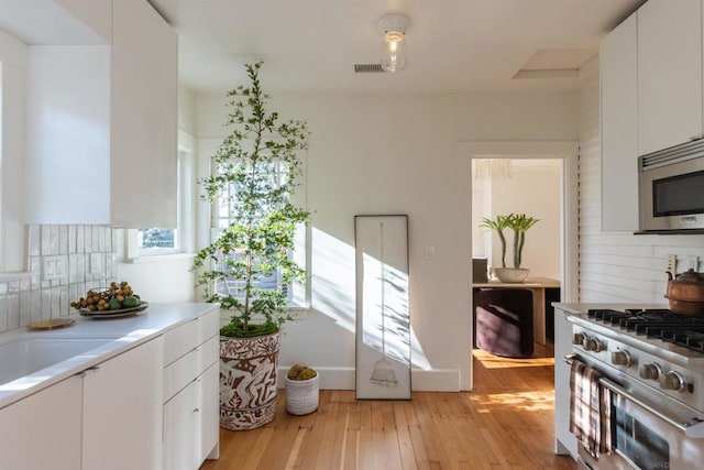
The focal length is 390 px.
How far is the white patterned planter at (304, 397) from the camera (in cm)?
285.5
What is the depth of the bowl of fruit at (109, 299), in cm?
188.0
